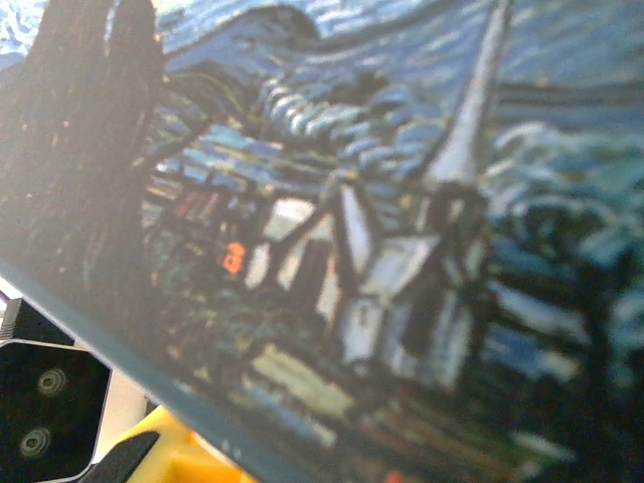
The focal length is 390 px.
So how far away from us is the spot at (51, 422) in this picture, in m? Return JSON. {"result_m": 0.136}
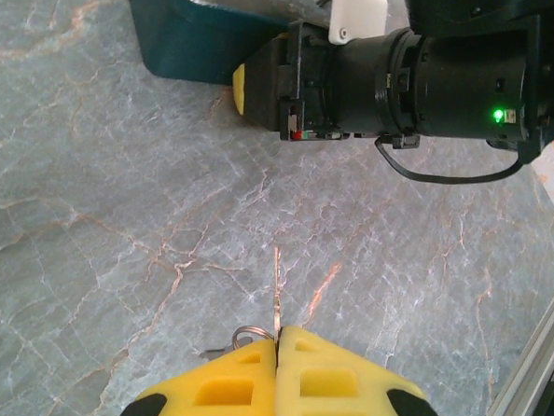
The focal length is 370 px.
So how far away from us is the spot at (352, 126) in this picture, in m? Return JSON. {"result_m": 0.223}
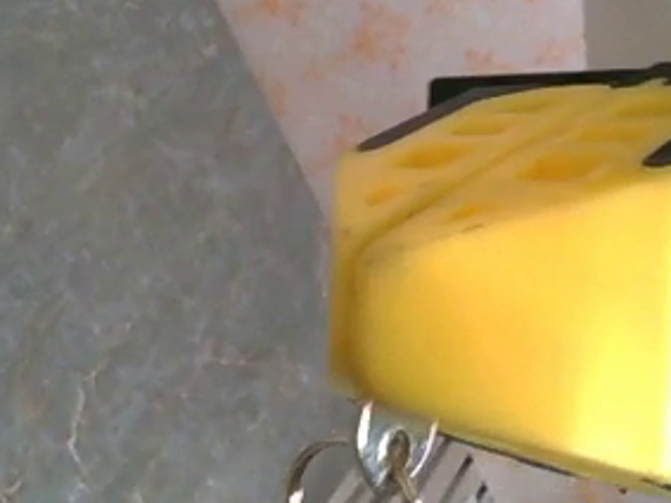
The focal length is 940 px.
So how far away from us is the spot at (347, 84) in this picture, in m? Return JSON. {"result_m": 0.771}
